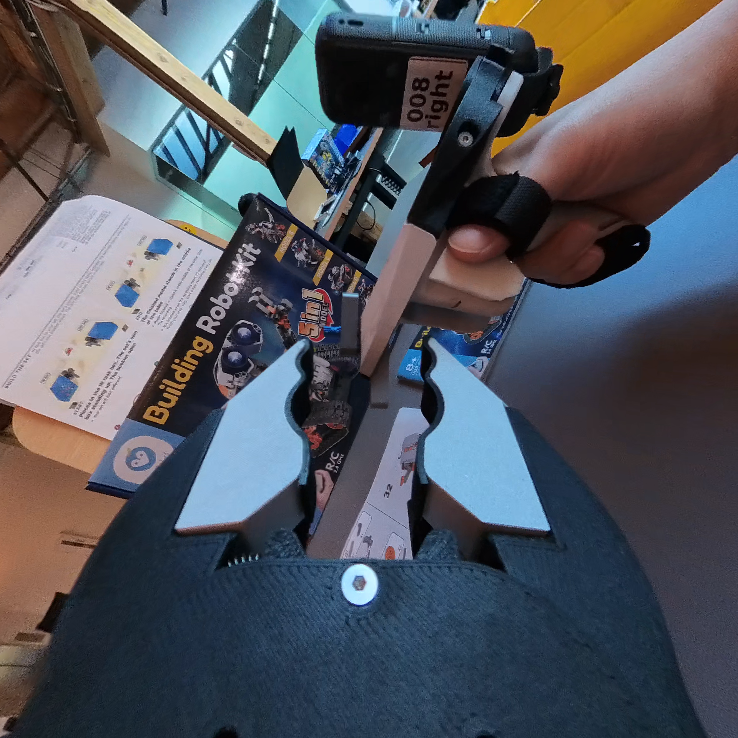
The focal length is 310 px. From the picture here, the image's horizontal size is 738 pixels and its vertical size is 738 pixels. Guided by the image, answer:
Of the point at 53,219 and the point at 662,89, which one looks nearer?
the point at 662,89

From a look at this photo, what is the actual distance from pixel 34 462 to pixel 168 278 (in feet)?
21.40

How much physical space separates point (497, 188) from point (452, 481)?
0.372 feet

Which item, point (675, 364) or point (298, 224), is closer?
point (675, 364)

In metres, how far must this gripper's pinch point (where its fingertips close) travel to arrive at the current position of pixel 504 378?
0.14

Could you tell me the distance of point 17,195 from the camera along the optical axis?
3.25 meters

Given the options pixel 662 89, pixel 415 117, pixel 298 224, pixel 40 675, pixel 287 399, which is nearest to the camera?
pixel 287 399

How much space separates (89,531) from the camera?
4953 mm

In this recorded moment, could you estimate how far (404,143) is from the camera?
4224 mm

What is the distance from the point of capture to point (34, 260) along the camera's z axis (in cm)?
41.9

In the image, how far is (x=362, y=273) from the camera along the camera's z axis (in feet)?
1.26

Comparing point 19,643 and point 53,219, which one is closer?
point 53,219

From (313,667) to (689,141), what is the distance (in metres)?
0.20

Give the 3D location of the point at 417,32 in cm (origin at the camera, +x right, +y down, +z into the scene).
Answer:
(2.4, -16.4, 15.1)

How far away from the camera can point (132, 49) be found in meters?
2.28

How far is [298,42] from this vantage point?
14.176 feet

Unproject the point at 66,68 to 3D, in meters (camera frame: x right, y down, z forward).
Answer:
(-2.597, -2.584, 2.660)

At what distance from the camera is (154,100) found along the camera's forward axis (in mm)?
3438

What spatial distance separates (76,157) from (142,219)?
490.3cm

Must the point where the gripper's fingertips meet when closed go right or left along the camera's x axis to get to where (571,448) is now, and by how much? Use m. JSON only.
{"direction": "right", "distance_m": 0.118}

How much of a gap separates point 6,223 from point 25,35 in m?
1.72

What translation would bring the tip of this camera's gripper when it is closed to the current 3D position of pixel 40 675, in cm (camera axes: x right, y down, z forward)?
(-458.5, 430.0, 417.0)

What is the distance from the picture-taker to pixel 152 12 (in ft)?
11.23

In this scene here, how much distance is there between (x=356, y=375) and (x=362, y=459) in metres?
0.10

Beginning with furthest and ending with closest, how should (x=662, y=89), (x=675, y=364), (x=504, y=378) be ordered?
(x=504, y=378) > (x=675, y=364) > (x=662, y=89)

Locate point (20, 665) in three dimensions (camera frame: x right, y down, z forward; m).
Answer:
(-5.025, 4.277, 4.460)

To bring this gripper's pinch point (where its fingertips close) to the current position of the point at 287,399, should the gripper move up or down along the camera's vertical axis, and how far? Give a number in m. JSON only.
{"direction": "down", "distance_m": 0.024}
